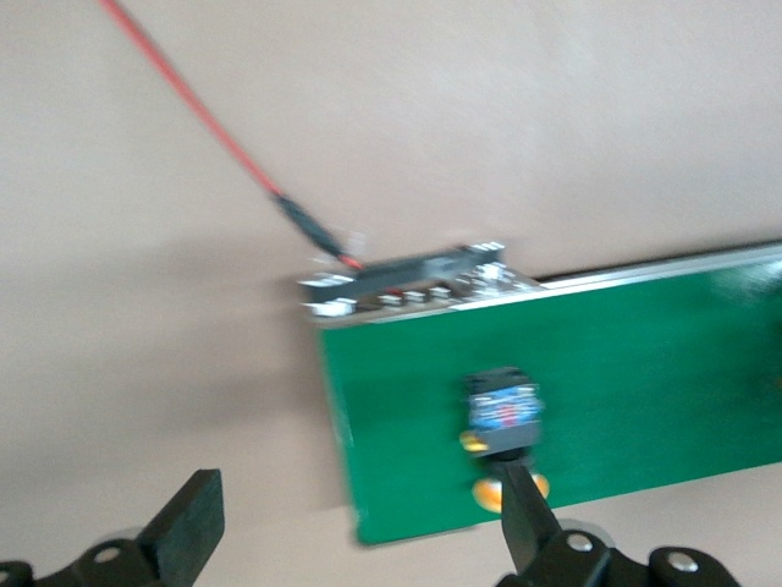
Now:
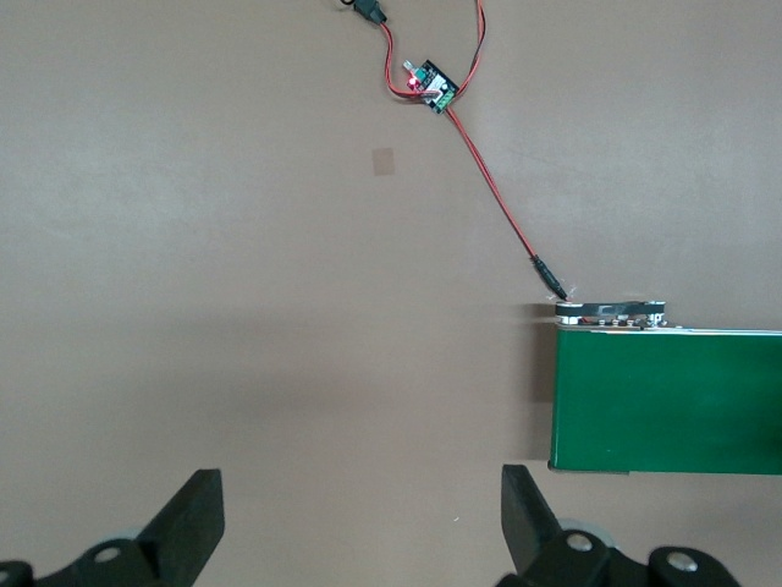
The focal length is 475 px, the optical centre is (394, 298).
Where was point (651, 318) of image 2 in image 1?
[485, 273]
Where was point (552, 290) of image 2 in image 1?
[321, 246]
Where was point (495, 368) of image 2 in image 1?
[260, 388]
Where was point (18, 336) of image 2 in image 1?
out of view
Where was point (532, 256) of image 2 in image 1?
[273, 192]
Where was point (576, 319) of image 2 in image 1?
[347, 305]
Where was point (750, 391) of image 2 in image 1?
[643, 370]
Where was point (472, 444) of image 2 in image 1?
[253, 504]
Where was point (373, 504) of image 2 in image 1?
out of view
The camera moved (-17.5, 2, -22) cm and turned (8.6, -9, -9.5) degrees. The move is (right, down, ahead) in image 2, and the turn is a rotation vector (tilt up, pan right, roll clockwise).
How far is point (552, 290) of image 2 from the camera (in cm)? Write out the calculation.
Same point in image 1: (321, 246)
Lens distortion: small
With the camera's turn undone = (321, 246) rotated by (-8.6, 9, 9.5) degrees = (400, 313)
Disparity in x = 400 - 552 = -152 px
Pixels from centre = 400 - 394 = 6 px
Depth = (focal length * move right - pixels from centre * move ahead) / disparity = (475 * (-17.5) - 6 * (-22)) / (-152) = (-8312.5 - (-132)) / (-152) = -8180.5 / (-152) = 53.8 cm
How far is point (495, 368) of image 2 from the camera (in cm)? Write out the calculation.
Same point in image 1: (260, 388)
Lens distortion: small
With the camera's turn undone = (260, 388) rotated by (-8.6, 9, 9.5) degrees = (315, 442)
Disparity in x = 315 - 495 = -180 px
Pixels from centre = 315 - 394 = -79 px
Depth = (focal length * move right - pixels from centre * move ahead) / disparity = (475 * (-17.5) - (-79) * (-22)) / (-180) = (-8312.5 - 1738) / (-180) = -10050.5 / (-180) = 55.8 cm
